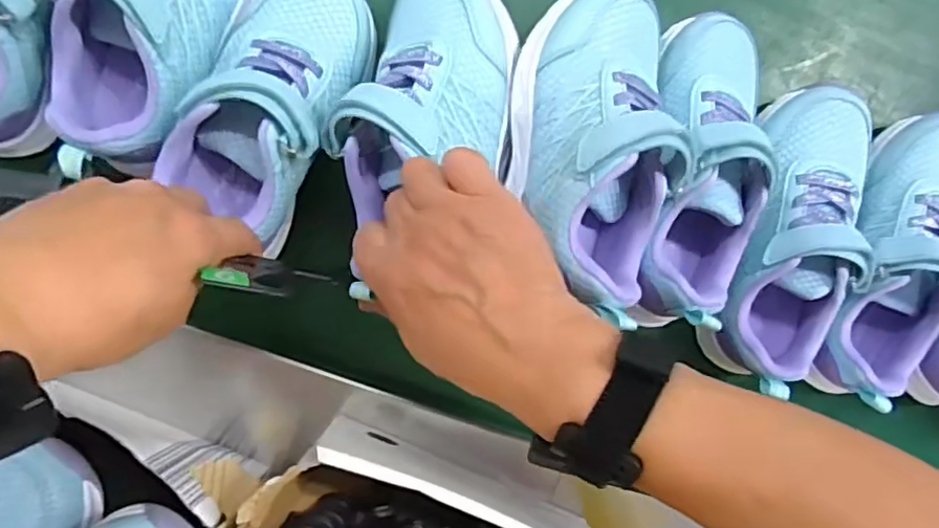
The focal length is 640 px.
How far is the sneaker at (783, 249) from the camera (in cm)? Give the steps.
Opposite edges: (846, 90), (761, 392)
True size across the view ≈ 18.9 cm
Apparent size = √((846 − 761)² + (392 − 90)²) = 314 px
Distance from the camera = focal length × true size / apparent size = 640 × 18.9 / 314 = 38.5 cm
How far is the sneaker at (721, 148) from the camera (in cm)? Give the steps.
Opposite edges: (725, 13), (696, 326)
True size across the view ≈ 17.1 cm
Apparent size = √((725 − 696)² + (326 − 13)²) = 314 px
Distance from the camera = focal length × true size / apparent size = 640 × 17.1 / 314 = 34.9 cm
